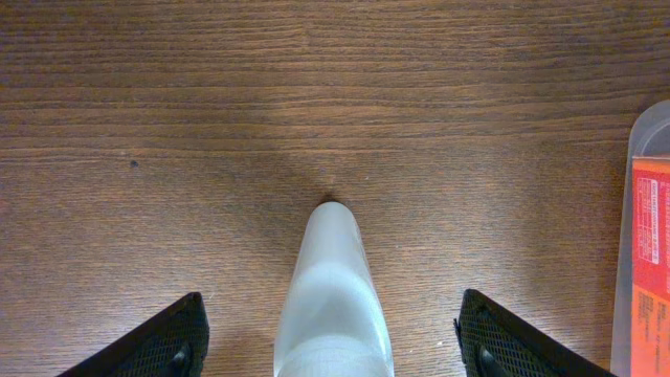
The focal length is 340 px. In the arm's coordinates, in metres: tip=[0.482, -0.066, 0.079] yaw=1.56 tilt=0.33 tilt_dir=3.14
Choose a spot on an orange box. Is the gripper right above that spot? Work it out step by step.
Orange box: at (650, 318)
Going straight down, the gripper lands at: (334, 309)
Offset right in the image ≈ 0.158 m
Offset up in the image ≈ -0.039 m
Image right, in the arm's axes = (cos(yaw), sin(yaw)) = (cos(1.56), sin(1.56)) = (0.011, 1.000)
Image up, in the arm's axes = (-sin(yaw), cos(yaw)) = (-1.000, 0.011)
Move = offset right * image right + offset up * image up = 0.158 * (0.011, 1.000) + (-0.039) * (-1.000, 0.011) = (0.041, 0.158) m
Target = tip + move = (0.482, -0.066) + (0.041, 0.158) = (0.523, 0.092) m
Length of the move = sqrt(0.041^2 + 0.158^2) = 0.163 m
Lined up (within 0.02 m)? 0.163 >= 0.02, so no
